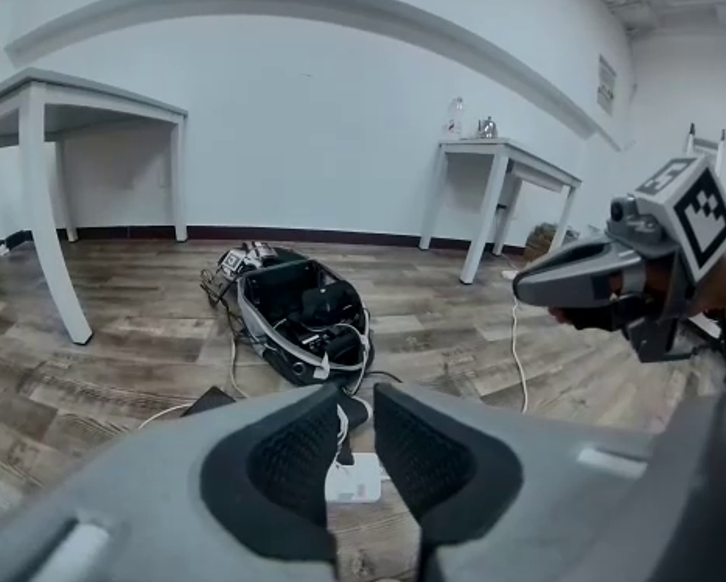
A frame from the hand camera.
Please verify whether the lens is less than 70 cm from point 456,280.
Nope
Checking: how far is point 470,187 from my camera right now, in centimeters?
Roughly 152 cm.
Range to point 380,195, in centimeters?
Roughly 141 cm.
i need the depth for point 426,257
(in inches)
The camera is 60 in from point 426,257.
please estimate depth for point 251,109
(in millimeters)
Around 967 mm.
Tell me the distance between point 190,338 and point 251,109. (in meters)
Roughly 1.17 m in a straight line.
